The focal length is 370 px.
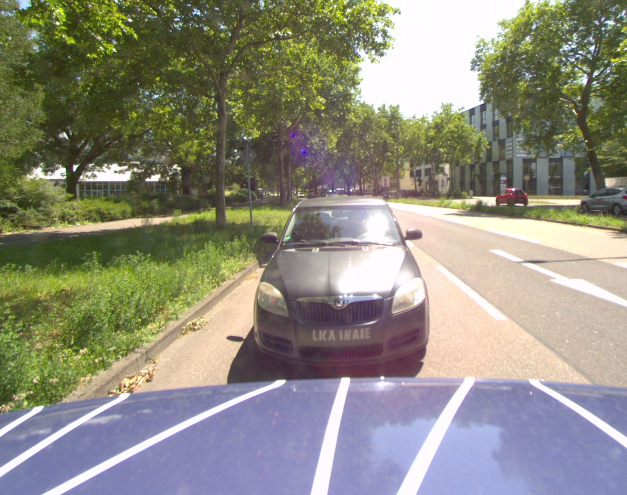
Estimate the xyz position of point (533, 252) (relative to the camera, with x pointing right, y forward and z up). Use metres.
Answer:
(5.59, 8.88, -0.12)

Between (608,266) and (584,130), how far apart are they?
22937 mm

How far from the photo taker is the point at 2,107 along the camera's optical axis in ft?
42.1

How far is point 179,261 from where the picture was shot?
8.11 m

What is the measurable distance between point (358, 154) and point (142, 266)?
57.7 meters

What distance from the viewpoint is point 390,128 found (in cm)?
5411

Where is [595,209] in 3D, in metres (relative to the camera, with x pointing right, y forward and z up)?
(15.90, 19.14, 2.08)

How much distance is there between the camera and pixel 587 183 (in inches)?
2378

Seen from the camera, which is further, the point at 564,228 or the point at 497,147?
the point at 497,147

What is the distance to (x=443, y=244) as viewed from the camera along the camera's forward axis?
10845 millimetres

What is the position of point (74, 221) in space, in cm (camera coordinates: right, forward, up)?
(-1072, 1783, 133)

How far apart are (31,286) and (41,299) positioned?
2.77 ft

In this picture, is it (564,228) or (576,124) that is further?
(576,124)

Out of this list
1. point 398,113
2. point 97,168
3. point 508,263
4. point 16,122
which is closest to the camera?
point 508,263

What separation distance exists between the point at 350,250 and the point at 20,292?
524cm

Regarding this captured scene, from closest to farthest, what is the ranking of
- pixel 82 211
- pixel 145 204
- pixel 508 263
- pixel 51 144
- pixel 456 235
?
pixel 508 263
pixel 456 235
pixel 82 211
pixel 145 204
pixel 51 144

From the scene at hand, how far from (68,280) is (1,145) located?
13.4m

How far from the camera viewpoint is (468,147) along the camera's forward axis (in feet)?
173

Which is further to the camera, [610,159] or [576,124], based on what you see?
[610,159]

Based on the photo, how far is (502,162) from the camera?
60932mm

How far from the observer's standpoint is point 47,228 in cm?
1603

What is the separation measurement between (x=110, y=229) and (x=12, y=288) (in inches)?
437

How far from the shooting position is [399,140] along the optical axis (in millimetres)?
53093
